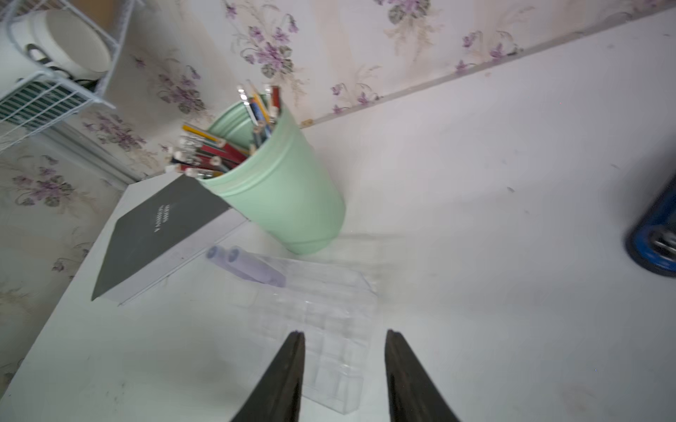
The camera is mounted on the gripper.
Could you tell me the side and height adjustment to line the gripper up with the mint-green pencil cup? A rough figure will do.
Left by 6 centimeters, then up by 1 centimeter
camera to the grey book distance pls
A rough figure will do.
Around 38 centimeters
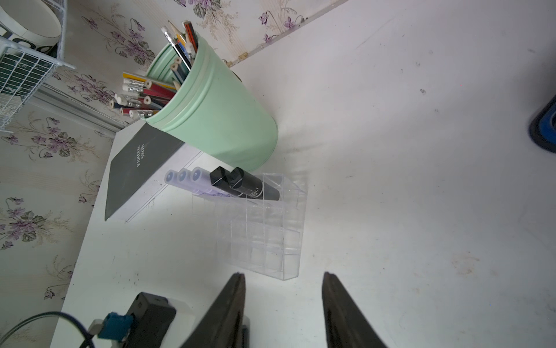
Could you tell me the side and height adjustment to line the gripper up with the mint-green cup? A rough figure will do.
Left by 8 centimeters, then up by 5 centimeters
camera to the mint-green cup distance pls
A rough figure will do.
Around 21 centimeters
